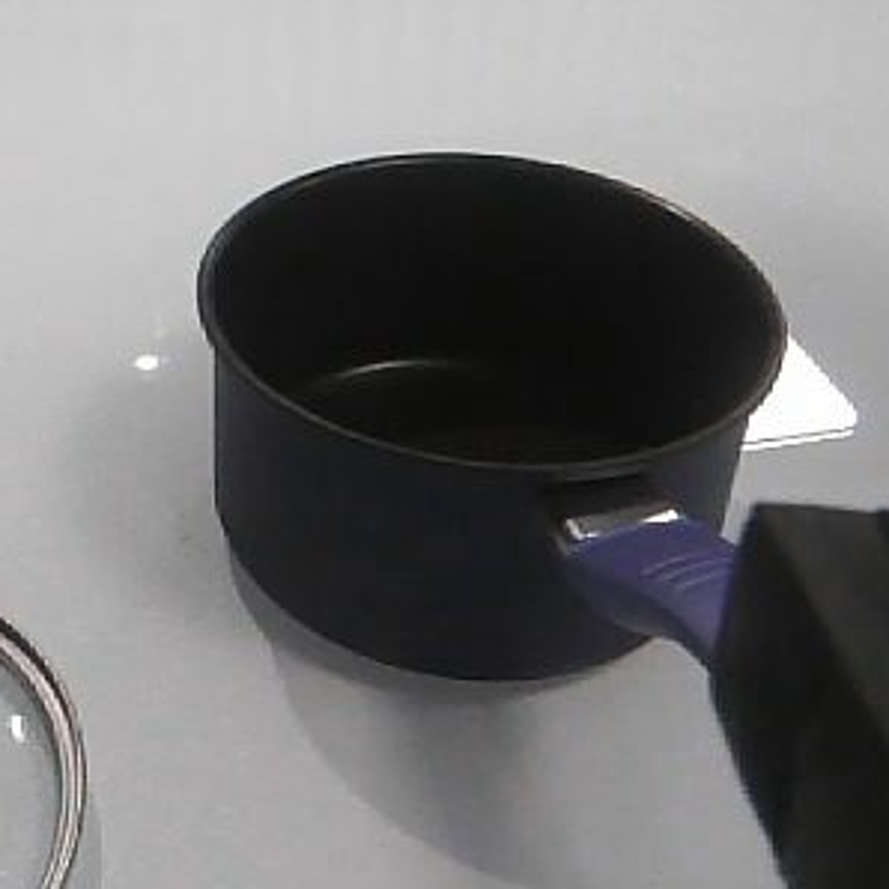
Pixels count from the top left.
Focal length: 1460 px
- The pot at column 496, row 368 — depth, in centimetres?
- approx. 51.9cm
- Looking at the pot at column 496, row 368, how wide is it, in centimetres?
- approx. 14.6cm
